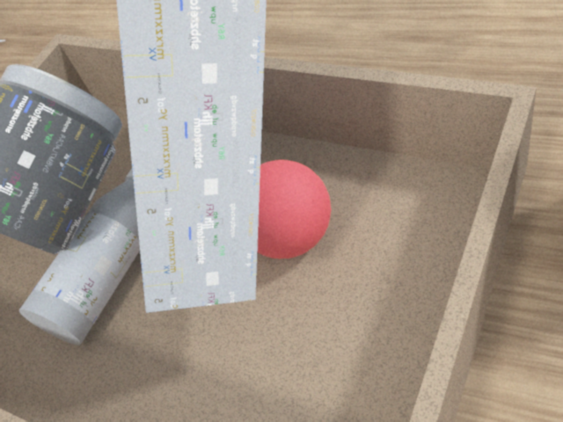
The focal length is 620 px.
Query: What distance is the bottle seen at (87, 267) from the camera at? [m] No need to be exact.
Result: about 0.42 m
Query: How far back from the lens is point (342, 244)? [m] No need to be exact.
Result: about 0.43 m
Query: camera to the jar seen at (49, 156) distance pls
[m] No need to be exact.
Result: about 0.38 m
